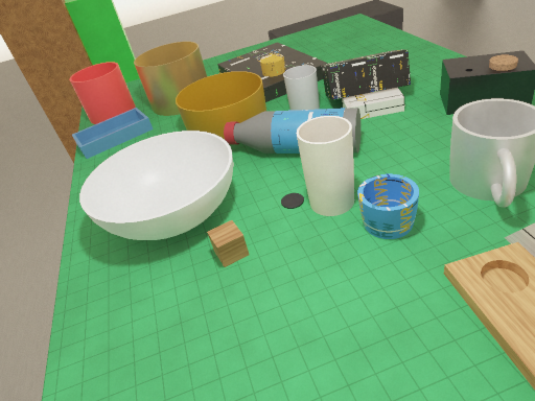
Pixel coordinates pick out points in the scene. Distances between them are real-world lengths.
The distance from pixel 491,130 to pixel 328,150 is 18.5 centimeters.
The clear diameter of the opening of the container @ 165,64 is 10.6 centimeters.
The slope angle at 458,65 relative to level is 0°.
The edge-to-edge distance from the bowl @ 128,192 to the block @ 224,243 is 1.7 centimeters.
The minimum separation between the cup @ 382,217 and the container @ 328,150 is 1.4 centimeters.
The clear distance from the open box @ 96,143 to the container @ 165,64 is 2.5 centimeters.
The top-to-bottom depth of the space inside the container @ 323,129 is 8.2 centimeters.
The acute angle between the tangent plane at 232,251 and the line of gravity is 0°.
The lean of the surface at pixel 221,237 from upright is 90°.
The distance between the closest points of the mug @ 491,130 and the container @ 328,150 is 9.6 centimeters.
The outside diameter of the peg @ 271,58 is 4.0 centimeters.
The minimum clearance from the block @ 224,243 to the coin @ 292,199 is 6.4 centimeters.
